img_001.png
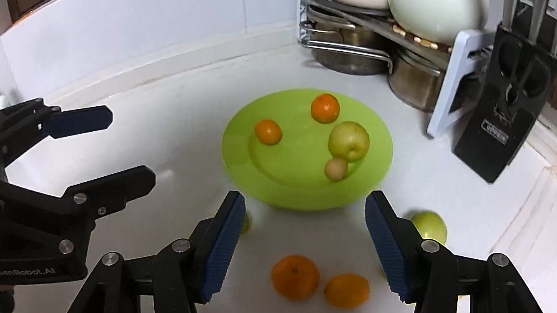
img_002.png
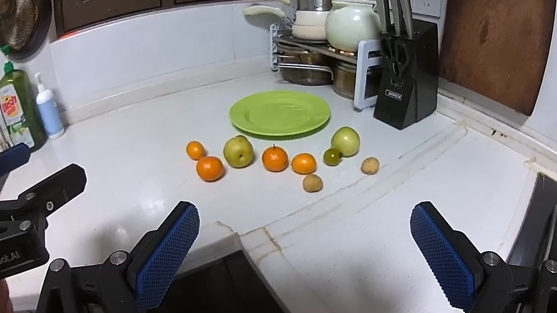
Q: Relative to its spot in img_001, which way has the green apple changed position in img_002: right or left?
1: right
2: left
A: 2
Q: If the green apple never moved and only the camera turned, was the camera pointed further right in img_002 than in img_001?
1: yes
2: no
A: 1
